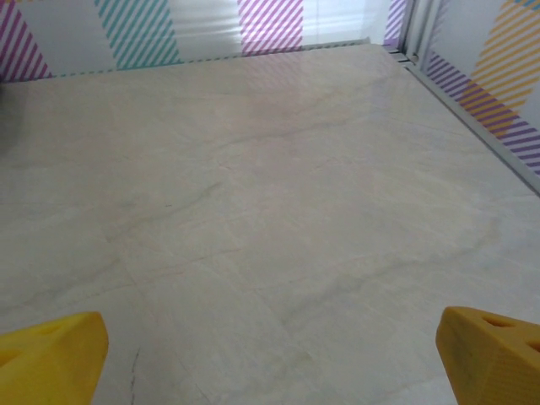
Tell me how far into the scene the point at 346,201 sits, measured from the camera. A rough figure will do.
About 25 centimetres.

Is the point at 491,326 further away from the camera than the point at 486,103? Answer yes or no.
No.

how far apart the point at 164,46 and the point at 410,200
A rough figure will do.
About 38 centimetres.

Between the point at 410,200 and the point at 164,46, which is further from where the shot was taken?
The point at 164,46.

Give me the range from the camera to the point at 151,327. A rough figure will do.
About 19 centimetres.

